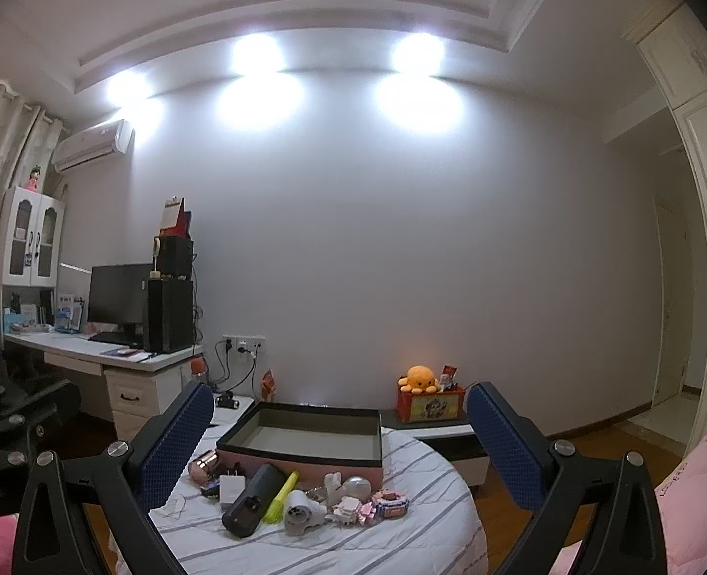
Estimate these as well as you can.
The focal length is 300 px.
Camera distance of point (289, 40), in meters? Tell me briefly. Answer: From the lens, point (289, 40) is about 1.38 m away.
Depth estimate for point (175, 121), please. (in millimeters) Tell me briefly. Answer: Point (175, 121) appears at a camera distance of 1604 mm.
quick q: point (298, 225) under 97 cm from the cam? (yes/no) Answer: no
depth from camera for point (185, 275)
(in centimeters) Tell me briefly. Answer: From the viewpoint of this photo, point (185, 275) is 141 cm away.
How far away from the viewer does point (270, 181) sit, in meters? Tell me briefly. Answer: From the viewpoint of this photo, point (270, 181) is 1.61 m away.
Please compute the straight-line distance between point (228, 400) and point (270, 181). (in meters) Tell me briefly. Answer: The vector from point (228, 400) to point (270, 181) has a length of 1.20 m.
